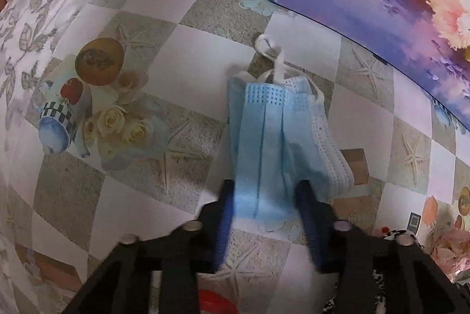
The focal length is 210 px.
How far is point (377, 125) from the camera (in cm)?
16.4
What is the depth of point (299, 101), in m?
0.122
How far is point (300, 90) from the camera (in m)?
0.130
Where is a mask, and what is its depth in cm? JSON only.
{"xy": [281, 142], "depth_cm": 11.3}
